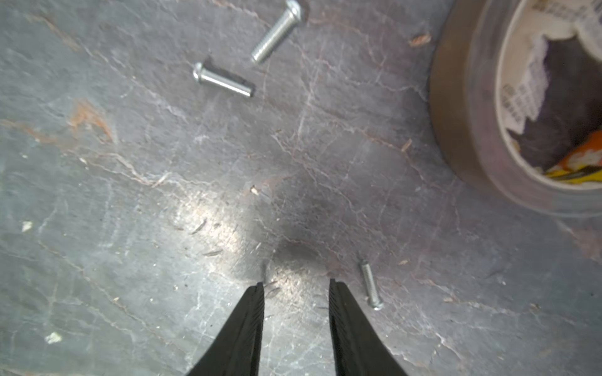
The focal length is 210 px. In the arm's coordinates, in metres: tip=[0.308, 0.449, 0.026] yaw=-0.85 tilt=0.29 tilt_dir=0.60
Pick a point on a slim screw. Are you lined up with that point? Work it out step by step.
Slim screw: at (203, 75)
Going straight down, the gripper lands at: (297, 285)
Error right in the picture ≈ -0.038 m
Error up in the picture ≈ 0.090 m
Picture right, in the arm's axes = (cos(yaw), sin(yaw)) = (cos(-0.85), sin(-0.85)) = (0.660, -0.751)
Picture up, in the arm's axes = (-sin(yaw), cos(yaw)) = (0.751, 0.660)
Move = error right · picture right + error up · picture up = -0.038 · (0.660, -0.751) + 0.090 · (0.751, 0.660) = (0.043, 0.088) m
New position = tip + move = (0.308, 0.449) + (0.043, 0.088) = (0.351, 0.537) m
Length of the move = √(0.043² + 0.088²) = 0.098 m
Lined up (within 0.02 m)? 0.098 ≥ 0.02, so no
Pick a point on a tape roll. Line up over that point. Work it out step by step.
Tape roll: at (481, 158)
Going straight down, the gripper lands at: (297, 285)
Error right in the picture ≈ 0.066 m
Error up in the picture ≈ 0.062 m
Picture right, in the arm's axes = (cos(yaw), sin(yaw)) = (cos(-0.85), sin(-0.85)) = (0.660, -0.751)
Picture up, in the arm's axes = (-sin(yaw), cos(yaw)) = (0.751, 0.660)
Move = error right · picture right + error up · picture up = 0.066 · (0.660, -0.751) + 0.062 · (0.751, 0.660) = (0.090, -0.009) m
New position = tip + move = (0.308, 0.449) + (0.090, -0.009) = (0.398, 0.440) m
Length of the move = √(0.090² + (-0.009)²) = 0.090 m
Lined up already (within 0.02 m)? 0.090 ≥ 0.02, so no
